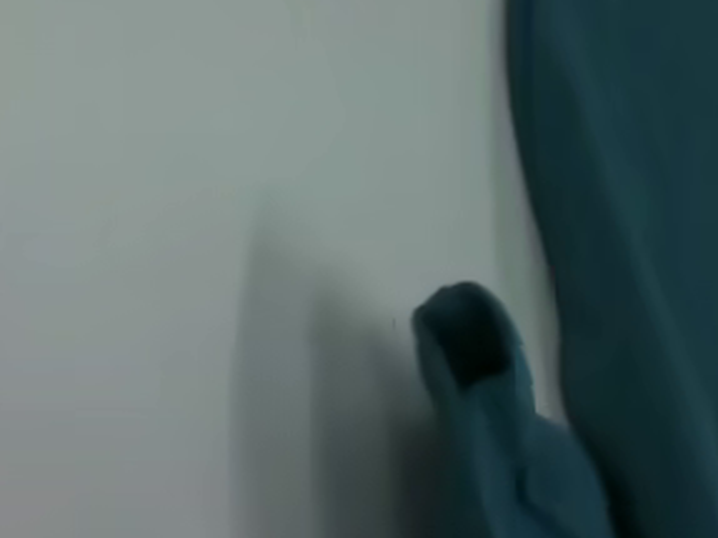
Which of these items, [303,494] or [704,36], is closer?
[303,494]

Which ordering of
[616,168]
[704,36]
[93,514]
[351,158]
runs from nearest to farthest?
[93,514] < [351,158] < [616,168] < [704,36]

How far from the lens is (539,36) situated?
354 millimetres

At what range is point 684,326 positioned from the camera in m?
0.348

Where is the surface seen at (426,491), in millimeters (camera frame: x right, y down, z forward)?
(11, 36, 254)

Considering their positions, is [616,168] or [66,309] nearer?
[66,309]

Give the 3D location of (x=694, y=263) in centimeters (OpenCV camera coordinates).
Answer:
(7.8, -0.2, 36.6)

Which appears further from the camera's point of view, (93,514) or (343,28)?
(343,28)

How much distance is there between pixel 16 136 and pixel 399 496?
0.278 ft

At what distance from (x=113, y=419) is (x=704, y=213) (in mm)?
218

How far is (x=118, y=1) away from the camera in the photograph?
245 mm

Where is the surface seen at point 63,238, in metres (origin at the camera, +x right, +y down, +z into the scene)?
(-0.042, -0.004, 0.213)

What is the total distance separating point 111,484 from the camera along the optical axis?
201 millimetres

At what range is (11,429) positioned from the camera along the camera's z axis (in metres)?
0.192

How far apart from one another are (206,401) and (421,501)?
1.85 inches

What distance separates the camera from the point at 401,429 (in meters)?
0.256

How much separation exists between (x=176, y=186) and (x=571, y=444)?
9.1cm

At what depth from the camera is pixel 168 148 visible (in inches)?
9.42

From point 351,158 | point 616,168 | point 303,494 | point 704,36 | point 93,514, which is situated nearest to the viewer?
point 93,514

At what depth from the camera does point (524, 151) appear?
1.084ft

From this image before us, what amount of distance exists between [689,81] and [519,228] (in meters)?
0.124

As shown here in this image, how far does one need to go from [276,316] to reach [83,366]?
0.145 ft

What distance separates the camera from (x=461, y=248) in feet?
0.964
